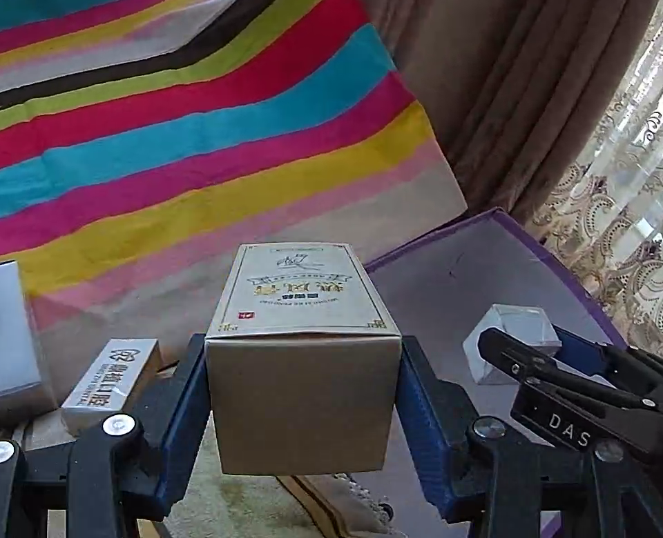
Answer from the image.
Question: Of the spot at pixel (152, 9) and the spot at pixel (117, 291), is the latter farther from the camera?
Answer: no

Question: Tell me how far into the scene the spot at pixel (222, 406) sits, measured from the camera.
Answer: about 10.9 cm

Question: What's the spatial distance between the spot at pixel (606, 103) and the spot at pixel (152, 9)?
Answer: about 93.2 cm

